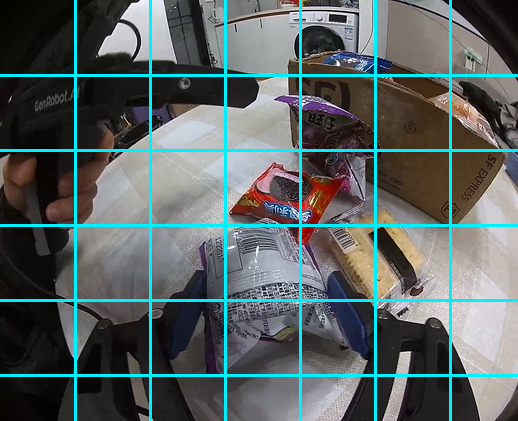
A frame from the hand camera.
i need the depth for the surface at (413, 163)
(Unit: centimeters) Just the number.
14.0
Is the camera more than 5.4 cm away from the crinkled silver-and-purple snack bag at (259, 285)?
yes
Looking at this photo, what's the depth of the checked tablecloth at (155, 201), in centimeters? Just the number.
20.7
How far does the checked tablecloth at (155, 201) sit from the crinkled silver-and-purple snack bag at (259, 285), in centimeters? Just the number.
18.1
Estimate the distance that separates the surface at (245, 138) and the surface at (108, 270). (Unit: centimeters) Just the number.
24.4
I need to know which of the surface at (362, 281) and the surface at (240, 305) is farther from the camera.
surface at (362, 281)
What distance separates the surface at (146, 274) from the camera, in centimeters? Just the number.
15.4
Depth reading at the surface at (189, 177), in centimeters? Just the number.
22.3
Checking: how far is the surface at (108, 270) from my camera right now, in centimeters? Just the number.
15.8
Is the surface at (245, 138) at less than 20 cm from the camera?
no
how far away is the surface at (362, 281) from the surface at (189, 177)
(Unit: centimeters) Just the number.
21.2
